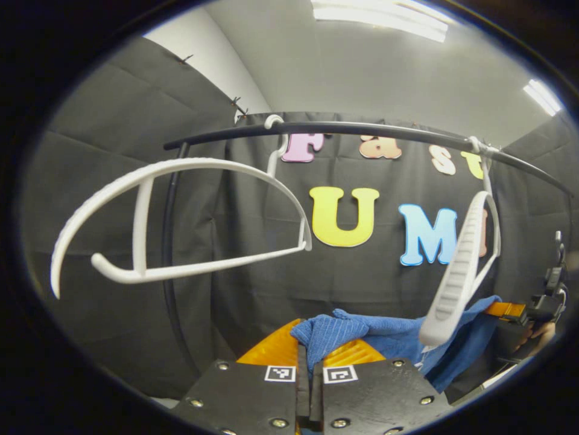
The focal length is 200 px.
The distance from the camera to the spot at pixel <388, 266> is 71.4 cm.
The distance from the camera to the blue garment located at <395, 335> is 11.3 cm.
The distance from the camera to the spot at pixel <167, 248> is 26.8 cm.
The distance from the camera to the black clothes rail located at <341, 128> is 22.9 cm.
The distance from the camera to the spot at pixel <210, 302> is 81.0 cm.
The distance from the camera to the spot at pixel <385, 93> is 163.1 cm.
